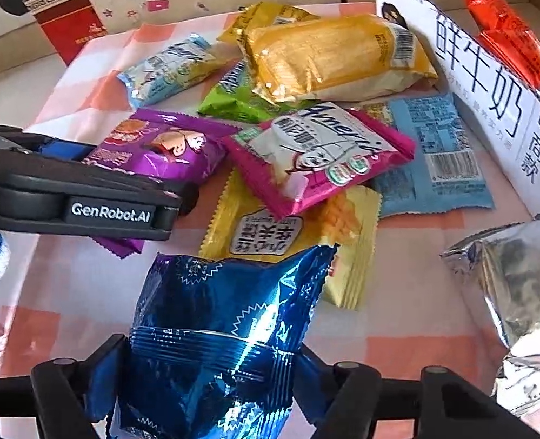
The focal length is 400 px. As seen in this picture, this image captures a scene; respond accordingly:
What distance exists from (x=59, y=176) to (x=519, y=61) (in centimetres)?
22.8

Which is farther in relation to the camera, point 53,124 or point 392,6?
point 53,124

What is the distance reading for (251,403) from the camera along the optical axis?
0.103 meters

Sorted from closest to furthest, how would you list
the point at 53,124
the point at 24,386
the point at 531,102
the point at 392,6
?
the point at 24,386 < the point at 531,102 < the point at 392,6 < the point at 53,124

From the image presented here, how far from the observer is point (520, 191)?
0.198 meters

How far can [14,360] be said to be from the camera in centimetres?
19.2

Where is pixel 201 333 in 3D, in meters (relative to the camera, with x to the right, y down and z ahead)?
(-0.019, 0.032, 0.109)

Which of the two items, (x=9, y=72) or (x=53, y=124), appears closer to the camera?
(x=53, y=124)

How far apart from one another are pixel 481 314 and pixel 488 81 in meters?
0.124

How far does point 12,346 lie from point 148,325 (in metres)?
0.149

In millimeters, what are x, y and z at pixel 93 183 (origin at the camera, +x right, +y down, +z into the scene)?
(-60, -13, 128)

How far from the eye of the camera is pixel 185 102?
0.285 m

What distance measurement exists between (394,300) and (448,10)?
0.271 meters

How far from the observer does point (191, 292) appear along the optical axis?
0.381ft

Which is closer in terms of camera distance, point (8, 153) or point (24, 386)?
point (24, 386)

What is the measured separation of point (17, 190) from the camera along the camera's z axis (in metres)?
0.107

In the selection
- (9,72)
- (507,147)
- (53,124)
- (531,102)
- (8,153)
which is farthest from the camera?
(9,72)

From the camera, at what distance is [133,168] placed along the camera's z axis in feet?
0.646

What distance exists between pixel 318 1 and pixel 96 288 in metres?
0.337

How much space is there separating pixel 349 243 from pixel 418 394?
0.110 meters

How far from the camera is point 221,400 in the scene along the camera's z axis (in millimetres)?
101

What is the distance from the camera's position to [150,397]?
0.342 feet

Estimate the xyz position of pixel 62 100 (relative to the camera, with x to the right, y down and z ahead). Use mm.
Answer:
(-186, -114, 323)
